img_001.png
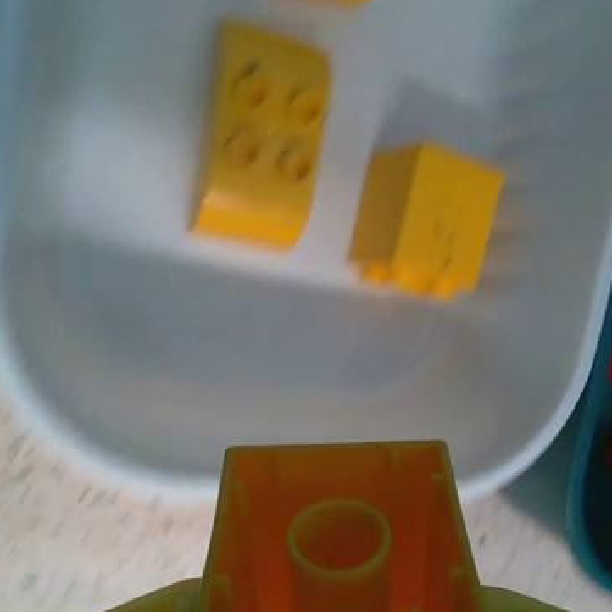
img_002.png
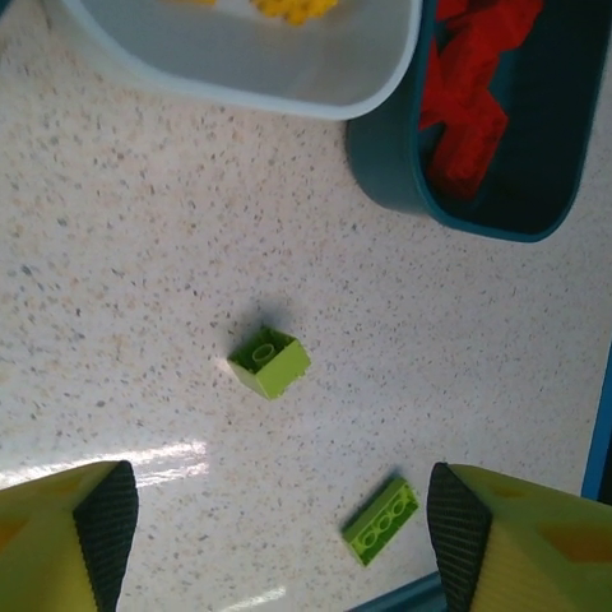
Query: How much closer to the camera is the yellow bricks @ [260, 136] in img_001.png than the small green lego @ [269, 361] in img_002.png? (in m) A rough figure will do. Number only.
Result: 0.08
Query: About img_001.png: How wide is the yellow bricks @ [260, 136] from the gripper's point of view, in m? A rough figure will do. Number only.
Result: 0.03
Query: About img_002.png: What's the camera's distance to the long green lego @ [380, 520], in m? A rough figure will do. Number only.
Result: 0.36
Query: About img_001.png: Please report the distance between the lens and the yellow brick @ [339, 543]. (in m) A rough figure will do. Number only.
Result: 0.09
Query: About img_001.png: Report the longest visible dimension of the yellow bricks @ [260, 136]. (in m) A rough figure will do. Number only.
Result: 0.06
